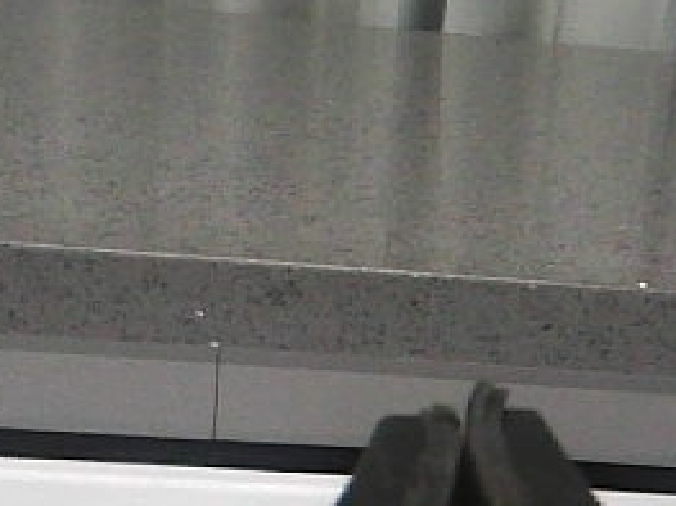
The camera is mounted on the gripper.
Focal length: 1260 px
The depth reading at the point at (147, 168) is 64.5 cm.
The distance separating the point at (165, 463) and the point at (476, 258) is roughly 16.3 cm.
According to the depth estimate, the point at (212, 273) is 52.6 cm from the camera.
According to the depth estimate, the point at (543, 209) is 62.0 cm from the camera.
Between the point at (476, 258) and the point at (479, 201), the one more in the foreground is the point at (476, 258).
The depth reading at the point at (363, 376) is 54.5 cm.
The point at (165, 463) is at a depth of 56.5 cm.
